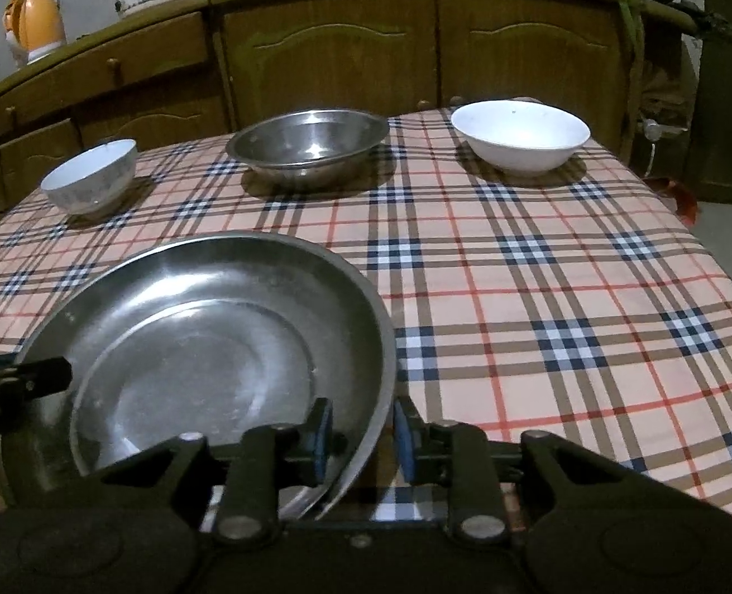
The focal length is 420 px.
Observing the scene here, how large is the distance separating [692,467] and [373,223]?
0.940 feet

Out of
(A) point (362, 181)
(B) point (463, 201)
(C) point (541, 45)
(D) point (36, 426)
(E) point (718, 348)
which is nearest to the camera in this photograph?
(D) point (36, 426)

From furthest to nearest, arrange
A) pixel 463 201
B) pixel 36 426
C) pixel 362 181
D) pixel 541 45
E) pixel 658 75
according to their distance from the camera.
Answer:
pixel 658 75
pixel 541 45
pixel 362 181
pixel 463 201
pixel 36 426

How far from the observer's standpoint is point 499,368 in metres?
0.213

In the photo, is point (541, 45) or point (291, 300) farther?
point (541, 45)

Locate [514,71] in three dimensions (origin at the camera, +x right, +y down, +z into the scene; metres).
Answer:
(0.256, -0.390, 0.610)

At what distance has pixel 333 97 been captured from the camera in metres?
0.667

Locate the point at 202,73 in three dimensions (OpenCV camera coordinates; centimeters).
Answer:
(-29.9, -41.4, 64.5)

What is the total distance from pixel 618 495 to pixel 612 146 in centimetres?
82.7

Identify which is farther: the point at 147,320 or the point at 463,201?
the point at 463,201

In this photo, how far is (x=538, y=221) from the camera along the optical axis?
12.85 inches

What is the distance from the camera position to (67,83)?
2.004ft

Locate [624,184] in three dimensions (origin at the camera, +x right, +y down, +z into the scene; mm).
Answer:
(271, -119, 365)

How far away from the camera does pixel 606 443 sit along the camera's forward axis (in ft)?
0.556

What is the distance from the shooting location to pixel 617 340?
0.218 m

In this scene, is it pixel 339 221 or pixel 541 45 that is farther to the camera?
pixel 541 45

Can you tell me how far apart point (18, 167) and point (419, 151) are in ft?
3.245

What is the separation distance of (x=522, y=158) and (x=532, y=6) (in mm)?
418

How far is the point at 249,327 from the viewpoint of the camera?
217 mm

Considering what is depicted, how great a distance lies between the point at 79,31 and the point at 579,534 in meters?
1.600

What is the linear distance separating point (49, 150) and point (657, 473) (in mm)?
1123

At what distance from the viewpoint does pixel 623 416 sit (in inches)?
7.06

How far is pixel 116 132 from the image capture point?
0.711 m
